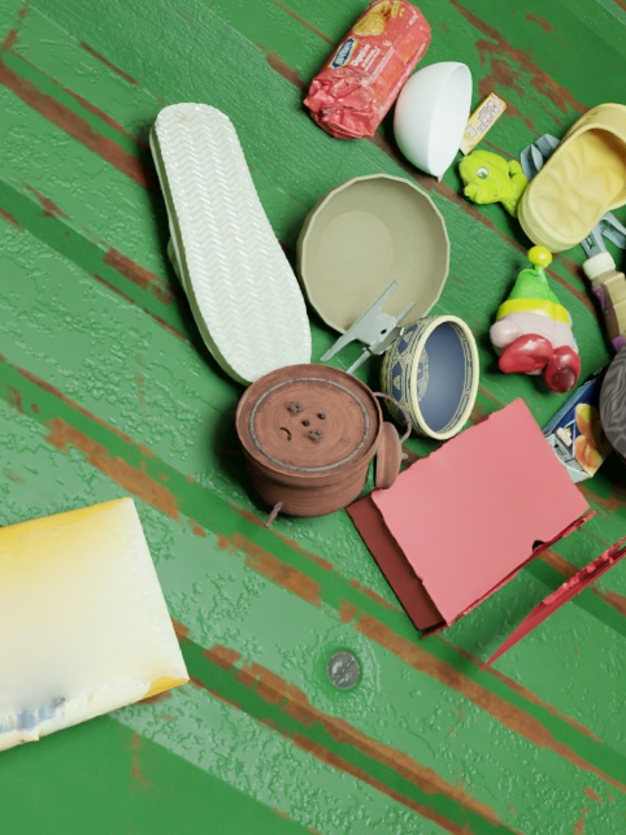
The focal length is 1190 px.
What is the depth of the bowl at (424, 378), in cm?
109.4
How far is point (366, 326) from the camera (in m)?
1.042
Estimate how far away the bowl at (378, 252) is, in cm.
110.2
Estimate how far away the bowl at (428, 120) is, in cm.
120.8
